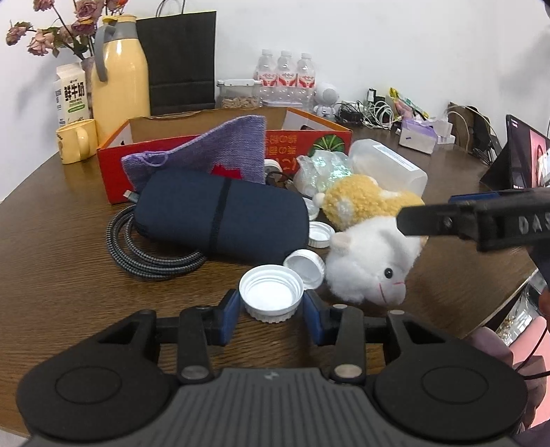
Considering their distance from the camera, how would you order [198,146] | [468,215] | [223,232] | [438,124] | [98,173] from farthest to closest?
1. [438,124]
2. [98,173]
3. [198,146]
4. [223,232]
5. [468,215]

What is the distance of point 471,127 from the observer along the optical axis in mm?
1013

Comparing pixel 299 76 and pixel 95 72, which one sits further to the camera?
pixel 299 76

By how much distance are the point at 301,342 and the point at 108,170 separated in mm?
267

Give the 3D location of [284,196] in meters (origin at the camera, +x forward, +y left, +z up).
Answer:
(0.223, -0.008, 0.023)

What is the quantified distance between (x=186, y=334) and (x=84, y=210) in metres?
0.289

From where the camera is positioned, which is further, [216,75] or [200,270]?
[216,75]

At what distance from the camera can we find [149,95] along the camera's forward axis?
1.913 feet

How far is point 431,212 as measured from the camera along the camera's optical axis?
132 mm

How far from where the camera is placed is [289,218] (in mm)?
208

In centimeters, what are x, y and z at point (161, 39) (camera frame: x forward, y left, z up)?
(51.4, 29.5, 48.5)

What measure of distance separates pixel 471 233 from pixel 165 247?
227 mm

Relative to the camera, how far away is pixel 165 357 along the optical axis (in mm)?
130

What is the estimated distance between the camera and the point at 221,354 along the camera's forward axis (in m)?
0.140

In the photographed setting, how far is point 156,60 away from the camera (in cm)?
54.3

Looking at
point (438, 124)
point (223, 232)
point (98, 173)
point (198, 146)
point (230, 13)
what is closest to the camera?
point (223, 232)

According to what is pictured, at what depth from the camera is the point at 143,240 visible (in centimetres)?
22.7

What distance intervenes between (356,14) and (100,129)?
897mm

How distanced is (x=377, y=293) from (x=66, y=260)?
0.269 metres

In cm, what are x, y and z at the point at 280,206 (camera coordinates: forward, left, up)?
(21.3, -0.5, 1.4)

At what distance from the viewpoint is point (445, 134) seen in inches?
30.53

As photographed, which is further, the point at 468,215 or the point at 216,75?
the point at 216,75

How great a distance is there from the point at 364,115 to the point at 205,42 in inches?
23.00
